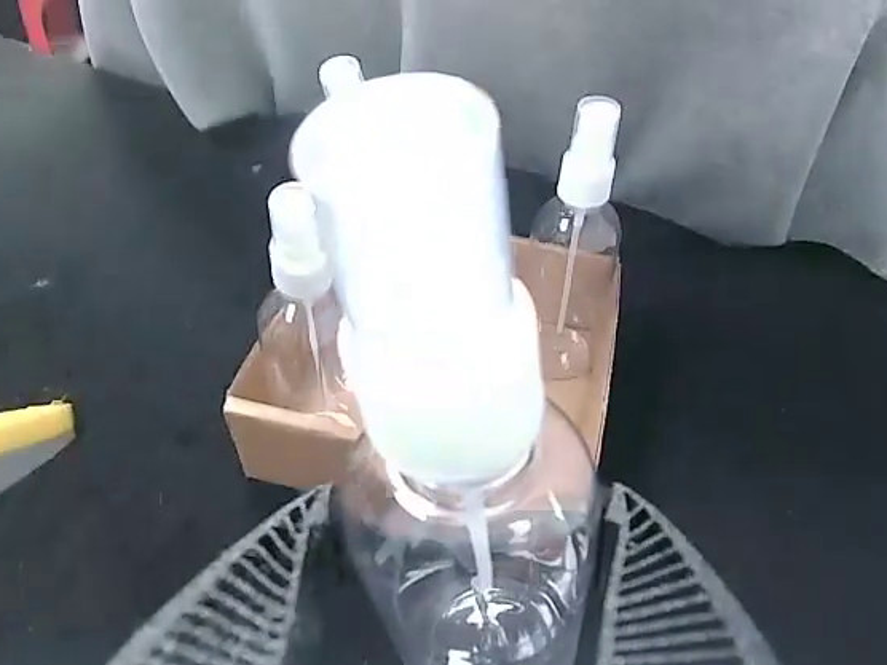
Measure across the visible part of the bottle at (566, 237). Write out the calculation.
Physical size ≈ 4.0 cm
Endpoints: (532, 237), (619, 237)
Size in pixels = 619 - 532 = 87 px
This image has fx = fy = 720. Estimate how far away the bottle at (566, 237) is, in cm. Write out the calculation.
Distance from the camera = focal length · physical size / size in pixels = 720 · 4.0 / 87 = 33.1 cm
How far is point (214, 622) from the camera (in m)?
0.091
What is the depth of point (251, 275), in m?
0.405
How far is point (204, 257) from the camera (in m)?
0.415
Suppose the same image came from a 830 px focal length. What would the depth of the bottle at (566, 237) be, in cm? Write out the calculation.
Distance from the camera = focal length · physical size / size in pixels = 830 · 4.0 / 87 = 38.2 cm
